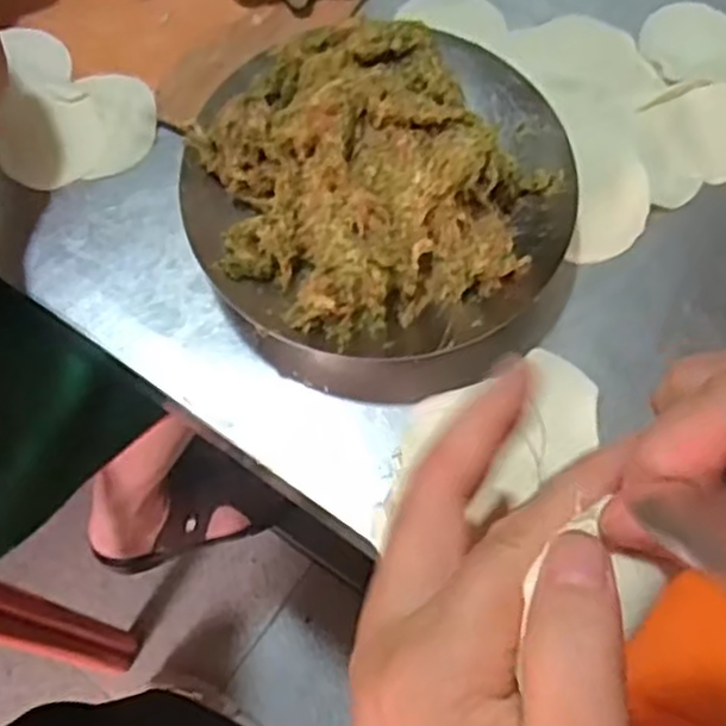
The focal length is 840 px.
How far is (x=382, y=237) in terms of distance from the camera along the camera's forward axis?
1.504 feet

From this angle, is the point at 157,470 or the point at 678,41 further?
the point at 157,470

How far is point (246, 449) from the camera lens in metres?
0.474

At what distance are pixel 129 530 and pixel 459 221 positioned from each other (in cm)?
58.8

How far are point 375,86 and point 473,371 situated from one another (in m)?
0.167

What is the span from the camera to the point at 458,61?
1.714ft

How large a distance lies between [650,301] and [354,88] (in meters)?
0.219

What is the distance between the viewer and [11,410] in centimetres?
52.6

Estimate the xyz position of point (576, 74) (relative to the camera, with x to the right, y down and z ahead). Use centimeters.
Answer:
(13.9, -18.8, 55.2)

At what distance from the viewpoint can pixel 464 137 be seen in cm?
42.8

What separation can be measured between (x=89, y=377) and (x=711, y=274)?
40.5 centimetres

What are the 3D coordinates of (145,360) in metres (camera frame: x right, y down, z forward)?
(-0.126, -0.002, 0.491)

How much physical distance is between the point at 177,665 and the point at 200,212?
2.392 feet

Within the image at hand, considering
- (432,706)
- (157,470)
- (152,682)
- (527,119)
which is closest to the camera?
(432,706)

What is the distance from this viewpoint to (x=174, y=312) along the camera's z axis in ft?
1.651

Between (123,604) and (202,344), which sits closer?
(202,344)

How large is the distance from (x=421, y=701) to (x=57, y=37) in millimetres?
523

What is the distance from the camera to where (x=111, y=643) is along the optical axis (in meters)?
0.969

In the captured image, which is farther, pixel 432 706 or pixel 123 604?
pixel 123 604

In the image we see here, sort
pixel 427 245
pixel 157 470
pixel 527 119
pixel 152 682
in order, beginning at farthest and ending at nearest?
1. pixel 152 682
2. pixel 157 470
3. pixel 527 119
4. pixel 427 245

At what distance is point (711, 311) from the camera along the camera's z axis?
517 mm

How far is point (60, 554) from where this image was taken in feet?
3.478

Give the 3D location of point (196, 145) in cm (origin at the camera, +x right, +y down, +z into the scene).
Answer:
(-9.7, -12.7, 49.2)
